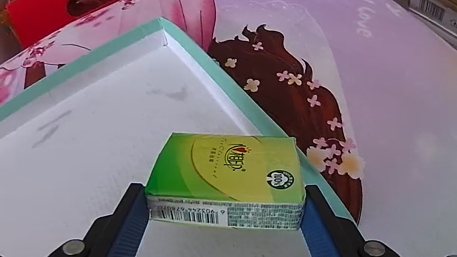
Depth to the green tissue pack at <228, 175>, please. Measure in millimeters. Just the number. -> 112
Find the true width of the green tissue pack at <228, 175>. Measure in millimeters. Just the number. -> 38
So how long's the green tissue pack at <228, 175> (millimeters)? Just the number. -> 61
